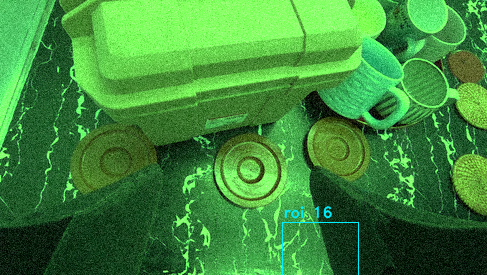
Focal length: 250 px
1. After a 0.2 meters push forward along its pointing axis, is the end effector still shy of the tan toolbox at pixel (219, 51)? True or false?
false
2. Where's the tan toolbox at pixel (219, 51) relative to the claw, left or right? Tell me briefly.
left
